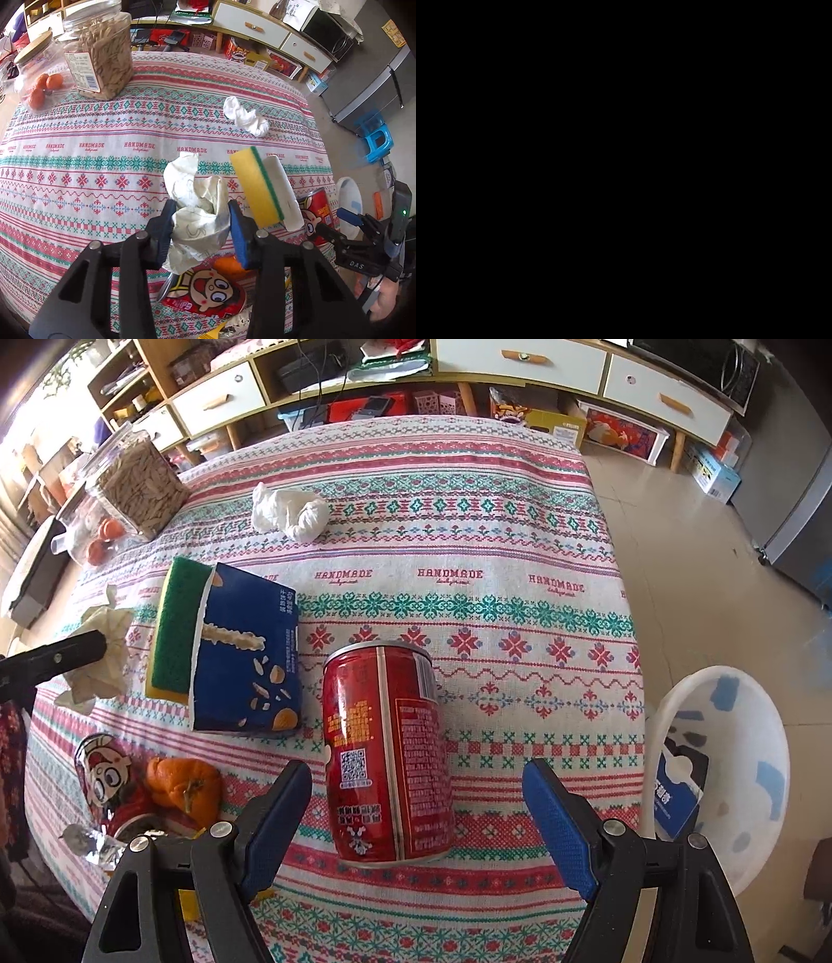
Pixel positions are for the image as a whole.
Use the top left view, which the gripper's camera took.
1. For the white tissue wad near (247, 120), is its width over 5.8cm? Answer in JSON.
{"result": false}
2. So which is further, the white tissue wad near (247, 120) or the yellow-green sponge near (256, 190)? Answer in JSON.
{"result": "white tissue wad"}
